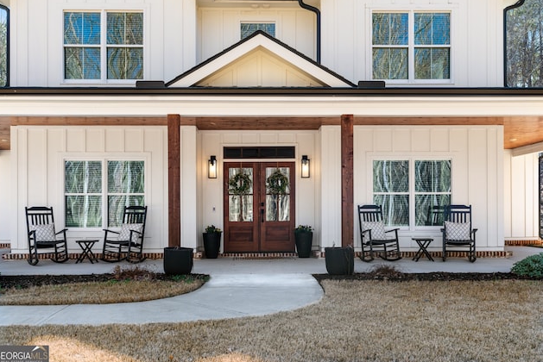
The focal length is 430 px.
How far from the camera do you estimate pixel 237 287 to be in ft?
22.5

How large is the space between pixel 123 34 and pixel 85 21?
2.96 feet

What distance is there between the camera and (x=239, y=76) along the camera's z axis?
9.10 meters

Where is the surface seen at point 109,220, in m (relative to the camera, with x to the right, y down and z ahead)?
(-3.74, 0.91, 9.91)

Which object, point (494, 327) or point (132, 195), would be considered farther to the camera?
point (132, 195)

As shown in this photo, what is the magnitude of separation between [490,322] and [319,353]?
221 centimetres

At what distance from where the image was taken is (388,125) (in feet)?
32.7

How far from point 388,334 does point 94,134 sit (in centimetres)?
804

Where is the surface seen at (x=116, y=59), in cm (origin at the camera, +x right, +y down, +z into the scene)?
(-364, -284, 1006)

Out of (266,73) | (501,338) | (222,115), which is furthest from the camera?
(266,73)

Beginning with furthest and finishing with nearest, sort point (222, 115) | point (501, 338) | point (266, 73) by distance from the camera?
point (266, 73) > point (222, 115) > point (501, 338)

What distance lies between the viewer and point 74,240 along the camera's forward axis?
32.1ft

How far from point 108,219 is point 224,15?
5.73 metres

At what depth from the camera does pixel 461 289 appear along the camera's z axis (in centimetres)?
655

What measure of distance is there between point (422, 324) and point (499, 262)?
5487 millimetres

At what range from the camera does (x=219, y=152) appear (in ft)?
34.5

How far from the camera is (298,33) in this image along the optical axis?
10.8m

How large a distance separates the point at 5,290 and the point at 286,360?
16.0ft

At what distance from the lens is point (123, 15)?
1009 centimetres

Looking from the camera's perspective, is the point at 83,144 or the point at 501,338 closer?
the point at 501,338

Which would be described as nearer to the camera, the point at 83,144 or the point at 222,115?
the point at 222,115

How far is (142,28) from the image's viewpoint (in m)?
10.1

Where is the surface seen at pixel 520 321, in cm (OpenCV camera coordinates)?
(285, 160, 492)
